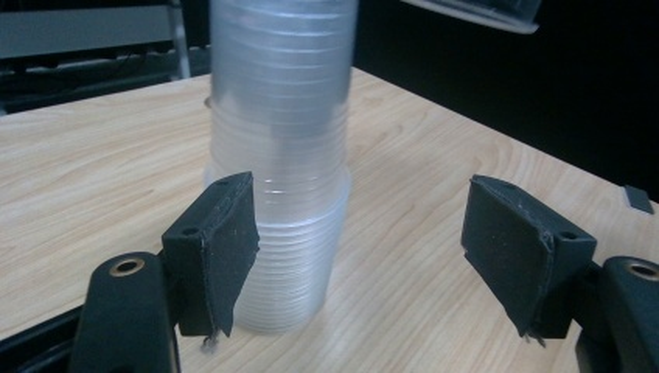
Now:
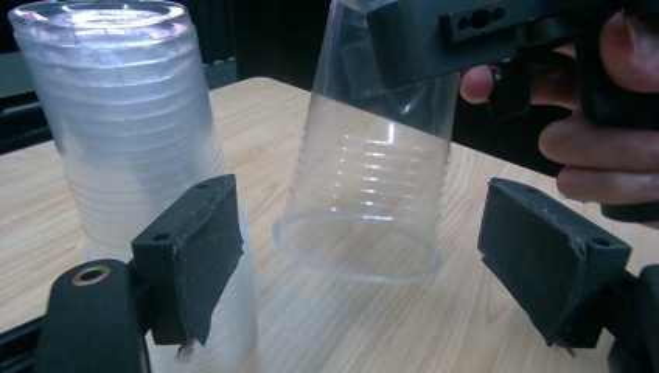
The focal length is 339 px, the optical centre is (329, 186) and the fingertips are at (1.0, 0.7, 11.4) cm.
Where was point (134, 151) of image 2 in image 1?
[277, 98]
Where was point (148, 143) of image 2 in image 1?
[291, 94]
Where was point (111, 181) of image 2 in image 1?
[252, 120]
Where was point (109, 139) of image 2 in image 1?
[262, 83]
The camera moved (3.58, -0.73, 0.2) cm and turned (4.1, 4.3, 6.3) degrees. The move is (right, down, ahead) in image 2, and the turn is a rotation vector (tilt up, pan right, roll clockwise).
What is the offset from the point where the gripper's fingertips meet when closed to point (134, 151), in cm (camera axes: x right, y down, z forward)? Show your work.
In image 1: (277, 98)
Lens distortion: small
Corrected for the turn = (277, 98) rotated by (-4.1, -4.3, -6.3) degrees = (244, 130)
Parallax in x = 244 − 134 = 110 px
Pixels from centre = 244 − 329 = -85 px
Depth = (focal length × move right − pixels from centre × move ahead) ÷ parallax = (339 × 3.58 − (-85) × 0.2) ÷ 110 = (1213.62 − (-17)) ÷ 110 = 1230.62 ÷ 110 = 11.2 cm
Right of the camera = (x − centre x) × depth ÷ focal length = (134 − 329) × 11.2 ÷ 339 = -6.4 cm
Down from the camera = (y − centre y) × depth ÷ focal length = (151 − 186) × 11.2 ÷ 339 = -1.2 cm
Offset = (right, down, depth) − fingertips = (-6.4, -1.2, 11.2) − (1.0, 0.7, 11.4) = (-7.4, -1.9, -0.2) cm
Between the fingers? no
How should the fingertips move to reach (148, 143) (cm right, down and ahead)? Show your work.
In image 1: (291, 94)
Lens distortion: small
Corrected for the turn = (291, 94) rotated by (-4.1, -4.3, -6.3) degrees = (257, 125)
Parallax in x = 257 − 148 = 109 px
Pixels from centre = 257 − 329 = -72 px
Depth = (focal length × move right − pixels from centre × move ahead) ÷ parallax = (339 × 3.58 − (-72) × 0.2) ÷ 109 = (1213.62 − (-14.4)) ÷ 109 = 1228.02 ÷ 109 = 11.3 cm
Right of the camera = (x − centre x) × depth ÷ focal length = (148 − 329) × 11.3 ÷ 339 = -6.0 cm
Down from the camera = (y − centre y) × depth ÷ focal length = (143 − 186) × 11.3 ÷ 339 = -1.4 cm
Offset = (right, down, depth) − fingertips = (-6.0, -1.4, 11.3) − (1.0, 0.7, 11.4) = (-7.0, -2.1, -0.1) cm
Between the fingers? no
